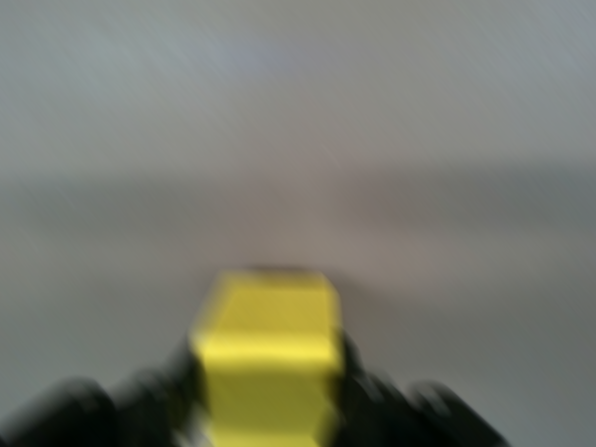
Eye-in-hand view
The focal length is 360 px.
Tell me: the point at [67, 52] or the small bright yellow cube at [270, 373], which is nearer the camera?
small bright yellow cube at [270, 373]
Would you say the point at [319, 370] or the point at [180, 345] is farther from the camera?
point at [180, 345]
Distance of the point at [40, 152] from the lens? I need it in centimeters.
17.6
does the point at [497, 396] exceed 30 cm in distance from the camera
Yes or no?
No.
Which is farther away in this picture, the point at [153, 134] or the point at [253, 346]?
point at [153, 134]
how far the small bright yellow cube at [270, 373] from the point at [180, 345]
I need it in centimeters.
9.4
